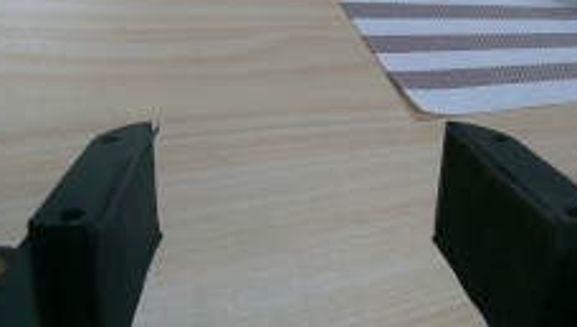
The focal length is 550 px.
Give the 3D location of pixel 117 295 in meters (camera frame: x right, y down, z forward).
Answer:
(-0.024, 0.019, 0.078)

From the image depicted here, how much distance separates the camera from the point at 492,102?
0.251 metres

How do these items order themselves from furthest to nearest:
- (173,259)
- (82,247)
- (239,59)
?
1. (239,59)
2. (173,259)
3. (82,247)

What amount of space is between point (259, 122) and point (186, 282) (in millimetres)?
66

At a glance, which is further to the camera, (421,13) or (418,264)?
(421,13)

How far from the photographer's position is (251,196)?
0.172 metres

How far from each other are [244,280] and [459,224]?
7.5 centimetres

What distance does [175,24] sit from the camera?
0.206 metres

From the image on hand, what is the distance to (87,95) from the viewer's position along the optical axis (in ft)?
0.562

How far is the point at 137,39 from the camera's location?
0.194 m

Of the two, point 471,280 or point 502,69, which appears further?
point 502,69

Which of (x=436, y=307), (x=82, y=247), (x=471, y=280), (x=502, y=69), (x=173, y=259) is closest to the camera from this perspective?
(x=82, y=247)

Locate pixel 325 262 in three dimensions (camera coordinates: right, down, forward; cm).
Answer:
(1.1, 2.9, 16.9)

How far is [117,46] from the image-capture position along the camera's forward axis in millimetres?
188

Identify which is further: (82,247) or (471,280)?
(471,280)

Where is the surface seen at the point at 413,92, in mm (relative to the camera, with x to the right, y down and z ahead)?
(53, -30, 234)

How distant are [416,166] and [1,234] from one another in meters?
0.141

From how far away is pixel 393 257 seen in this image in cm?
17.9

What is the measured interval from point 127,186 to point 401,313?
0.111m

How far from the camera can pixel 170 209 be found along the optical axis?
0.159 m

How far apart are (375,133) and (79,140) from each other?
108 mm

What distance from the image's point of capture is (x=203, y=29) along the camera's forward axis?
0.210 metres

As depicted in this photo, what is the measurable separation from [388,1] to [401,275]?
0.150 metres
